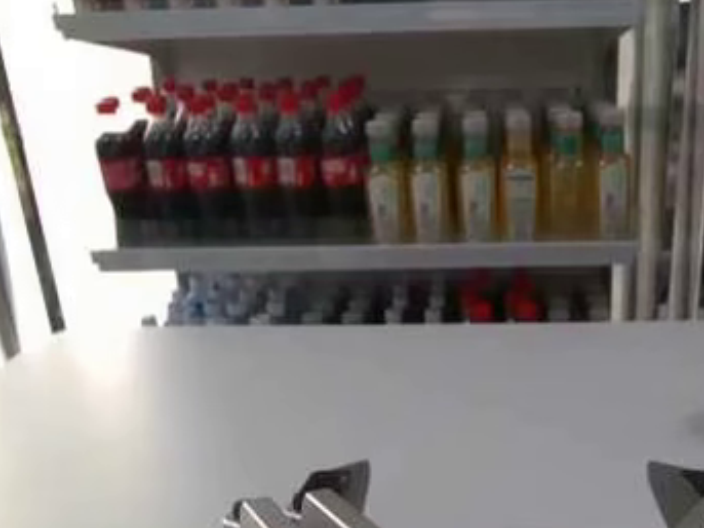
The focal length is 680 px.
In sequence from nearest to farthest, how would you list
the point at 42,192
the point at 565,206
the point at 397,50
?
the point at 565,206
the point at 397,50
the point at 42,192

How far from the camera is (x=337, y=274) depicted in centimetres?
138.7

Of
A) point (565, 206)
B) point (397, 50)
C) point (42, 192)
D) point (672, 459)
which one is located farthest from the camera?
point (42, 192)

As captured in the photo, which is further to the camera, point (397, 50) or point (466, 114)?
point (397, 50)

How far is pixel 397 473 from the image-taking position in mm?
373

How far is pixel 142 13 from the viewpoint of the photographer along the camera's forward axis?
109.9 cm

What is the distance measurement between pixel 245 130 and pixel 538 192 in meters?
0.47

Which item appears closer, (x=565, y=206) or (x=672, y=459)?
(x=672, y=459)

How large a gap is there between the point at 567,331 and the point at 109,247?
2.907 feet

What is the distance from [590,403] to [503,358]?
0.09m

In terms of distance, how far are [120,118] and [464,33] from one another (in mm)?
645

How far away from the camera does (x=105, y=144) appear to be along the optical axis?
1.16m

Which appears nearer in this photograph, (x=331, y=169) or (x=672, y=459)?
(x=672, y=459)

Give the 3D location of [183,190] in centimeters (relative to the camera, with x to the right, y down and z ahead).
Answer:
(-26.2, -11.6, 115.9)

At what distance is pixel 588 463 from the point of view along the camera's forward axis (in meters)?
0.36

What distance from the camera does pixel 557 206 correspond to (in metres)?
1.06

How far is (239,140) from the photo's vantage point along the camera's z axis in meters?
1.11

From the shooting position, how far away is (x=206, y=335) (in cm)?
58.7

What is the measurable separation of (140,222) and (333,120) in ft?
1.21

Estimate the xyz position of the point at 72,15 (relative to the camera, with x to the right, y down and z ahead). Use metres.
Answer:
(-0.409, -0.370, 1.128)

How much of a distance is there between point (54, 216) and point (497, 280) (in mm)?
1247

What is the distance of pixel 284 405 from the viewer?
459 mm

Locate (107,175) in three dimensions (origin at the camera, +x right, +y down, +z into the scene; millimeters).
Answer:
(-380, -137, 1172)
